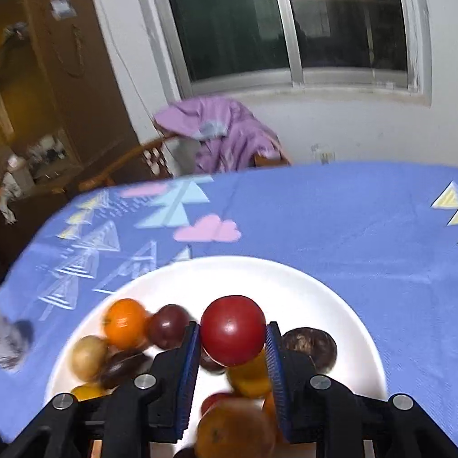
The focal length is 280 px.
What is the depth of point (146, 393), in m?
0.072
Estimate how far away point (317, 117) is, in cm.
103.0
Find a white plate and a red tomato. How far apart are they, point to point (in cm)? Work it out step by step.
White plate: pixel (293, 299), depth ≈ 22.2 cm
Red tomato: pixel (233, 323), depth ≈ 11.8 cm
Offset across the image ≈ 4.9 cm
Depth offset = 22.2 − 11.8 = 10.4 cm
Total distance = √(offset across the image² + depth offset²) = √(4.9² + 10.4²) = 11.5 cm
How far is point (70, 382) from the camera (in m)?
0.195
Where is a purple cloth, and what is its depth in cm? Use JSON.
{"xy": [231, 136], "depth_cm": 84.7}
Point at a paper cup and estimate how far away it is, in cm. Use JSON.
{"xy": [5, 343], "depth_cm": 22.2}
